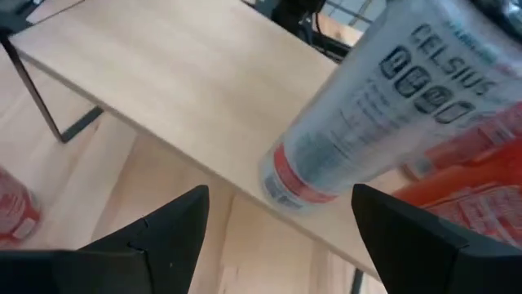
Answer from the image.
In image coordinates, is the end effector's position left of the white can near (426, 77)?

Yes.

As pictured, is the orange aluminium can near (19, 204) to the right or the left of the gripper fingers?

Left.

To land on the orange aluminium can near (19, 204), should the white can near (426, 77) move up or down on screen?

Down.

